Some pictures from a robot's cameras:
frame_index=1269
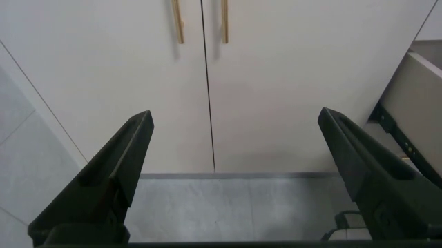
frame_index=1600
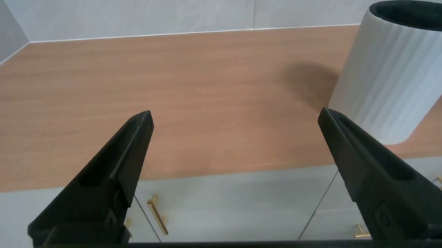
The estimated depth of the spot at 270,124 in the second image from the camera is 43.8 cm.
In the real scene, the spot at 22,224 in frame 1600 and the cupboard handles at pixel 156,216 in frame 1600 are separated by 24.8 cm, point to point.
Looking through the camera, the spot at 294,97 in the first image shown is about 54.4 cm away.
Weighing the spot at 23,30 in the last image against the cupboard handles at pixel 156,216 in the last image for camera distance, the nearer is the cupboard handles at pixel 156,216 in the last image.
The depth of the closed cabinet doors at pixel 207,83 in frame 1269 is 50.8 cm.
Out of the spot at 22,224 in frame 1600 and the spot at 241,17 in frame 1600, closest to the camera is the spot at 22,224 in frame 1600.
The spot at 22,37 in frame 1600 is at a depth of 73.6 cm.
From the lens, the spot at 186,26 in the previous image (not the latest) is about 41.4 cm away.
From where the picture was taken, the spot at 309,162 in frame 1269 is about 74.7 cm away.
